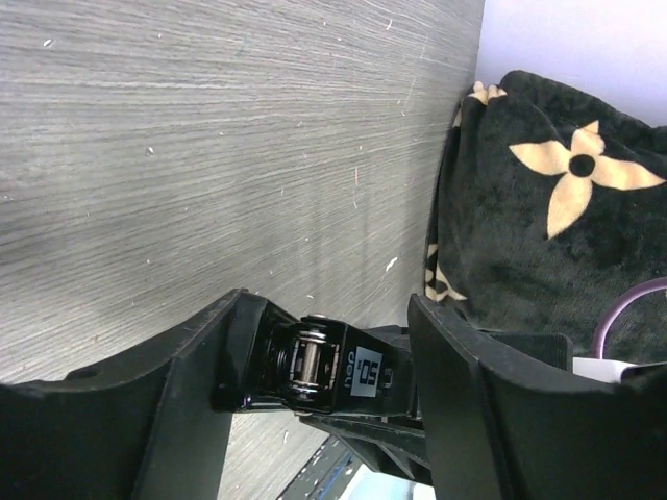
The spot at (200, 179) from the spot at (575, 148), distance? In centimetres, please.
48 centimetres
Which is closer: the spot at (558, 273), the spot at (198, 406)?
the spot at (198, 406)
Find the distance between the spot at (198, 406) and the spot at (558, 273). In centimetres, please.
50 centimetres
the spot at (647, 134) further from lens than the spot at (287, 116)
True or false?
true
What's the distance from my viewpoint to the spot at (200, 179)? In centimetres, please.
21 centimetres
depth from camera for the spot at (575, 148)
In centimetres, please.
50 centimetres
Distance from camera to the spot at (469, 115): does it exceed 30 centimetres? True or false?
true
